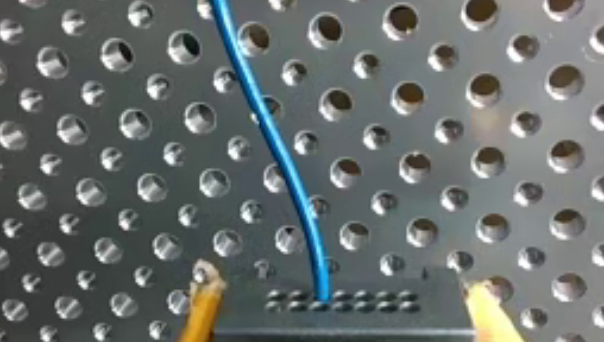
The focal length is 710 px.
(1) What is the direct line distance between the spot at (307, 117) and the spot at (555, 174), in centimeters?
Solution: The distance is about 7.0 cm.
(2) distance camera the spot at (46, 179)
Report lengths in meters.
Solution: It's about 0.226 m away.
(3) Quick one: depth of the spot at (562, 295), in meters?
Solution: 0.207 m from the camera.
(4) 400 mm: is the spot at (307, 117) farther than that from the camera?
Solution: No.
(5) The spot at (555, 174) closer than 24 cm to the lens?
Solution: Yes.
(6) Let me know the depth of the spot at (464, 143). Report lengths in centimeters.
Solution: The spot at (464, 143) sits about 19.5 cm away.
